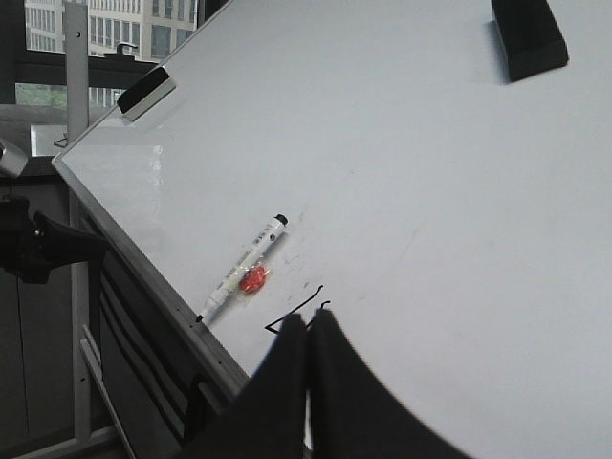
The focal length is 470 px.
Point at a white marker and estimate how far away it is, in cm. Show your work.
Location: (274, 229)
Edge pixels: (198, 322), (284, 216)
Size in pixels = sqrt((284 - 198)^2 + (322 - 216)^2) = 136 px
Physical size ≈ 12.8 cm
Depth = focal length * physical size / size in pixels = 470 * 12.8 / 136 = 44.2 cm
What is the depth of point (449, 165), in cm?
43.1
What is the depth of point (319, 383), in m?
0.083
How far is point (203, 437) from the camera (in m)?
0.065
